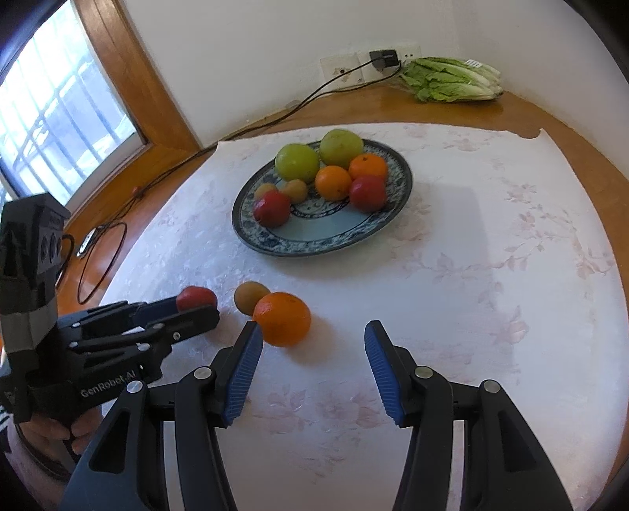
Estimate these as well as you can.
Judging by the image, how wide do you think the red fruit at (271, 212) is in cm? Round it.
The red fruit at (271, 212): about 3 cm.
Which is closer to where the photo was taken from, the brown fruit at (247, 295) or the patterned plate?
The brown fruit is nearer the lens.
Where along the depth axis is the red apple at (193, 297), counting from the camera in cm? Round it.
Roughly 16 cm.
